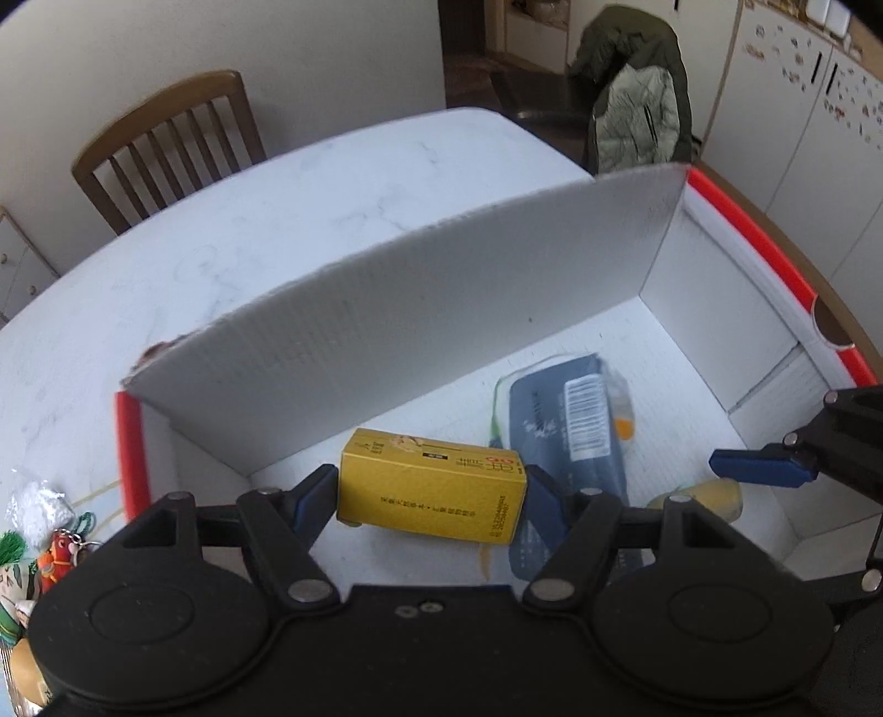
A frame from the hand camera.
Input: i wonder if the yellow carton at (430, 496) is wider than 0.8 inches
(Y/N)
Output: Y
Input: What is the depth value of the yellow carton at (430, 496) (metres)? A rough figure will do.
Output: That's 0.14 metres.
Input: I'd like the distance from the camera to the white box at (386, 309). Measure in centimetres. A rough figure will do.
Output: The camera is 16 centimetres from the white box at (386, 309).
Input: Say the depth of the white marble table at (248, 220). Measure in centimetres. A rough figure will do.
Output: Its depth is about 33 centimetres.
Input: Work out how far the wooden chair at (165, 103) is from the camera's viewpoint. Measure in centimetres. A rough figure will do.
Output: 60 centimetres, roughly.
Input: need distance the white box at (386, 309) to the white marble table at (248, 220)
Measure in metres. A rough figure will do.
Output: I'd say 0.25 metres.
